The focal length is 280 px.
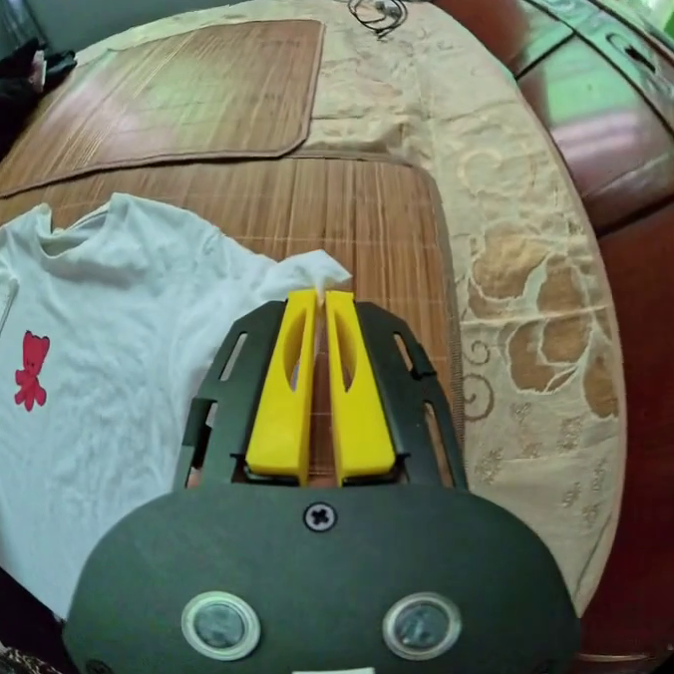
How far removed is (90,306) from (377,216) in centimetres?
43.8

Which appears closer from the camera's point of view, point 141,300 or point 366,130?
point 141,300

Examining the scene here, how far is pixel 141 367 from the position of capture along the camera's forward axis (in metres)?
0.298

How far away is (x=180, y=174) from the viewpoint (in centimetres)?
36.1

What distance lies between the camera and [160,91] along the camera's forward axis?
0.406 metres

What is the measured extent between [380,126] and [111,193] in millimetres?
490

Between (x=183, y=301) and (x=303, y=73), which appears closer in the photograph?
(x=183, y=301)

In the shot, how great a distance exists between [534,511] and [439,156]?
535 millimetres

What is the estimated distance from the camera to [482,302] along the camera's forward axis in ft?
1.099

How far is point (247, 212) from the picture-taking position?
357 millimetres

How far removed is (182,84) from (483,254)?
0.731 meters

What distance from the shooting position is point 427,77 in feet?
1.378

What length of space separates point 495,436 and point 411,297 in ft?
0.661

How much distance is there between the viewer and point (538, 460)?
269mm

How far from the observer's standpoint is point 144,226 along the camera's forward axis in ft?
1.082

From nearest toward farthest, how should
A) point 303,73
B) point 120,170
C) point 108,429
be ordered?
1. point 108,429
2. point 120,170
3. point 303,73

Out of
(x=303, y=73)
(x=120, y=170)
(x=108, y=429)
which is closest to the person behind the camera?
(x=108, y=429)

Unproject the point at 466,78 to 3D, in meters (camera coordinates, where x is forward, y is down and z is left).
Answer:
(0.388, -0.528, -0.280)

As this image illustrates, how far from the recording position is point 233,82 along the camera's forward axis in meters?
0.420

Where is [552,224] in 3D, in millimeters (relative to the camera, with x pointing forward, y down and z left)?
(305, -148, -306)

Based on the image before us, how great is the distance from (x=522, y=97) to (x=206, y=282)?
65.0 cm

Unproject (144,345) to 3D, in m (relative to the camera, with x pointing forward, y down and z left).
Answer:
(0.304, 0.016, 0.243)
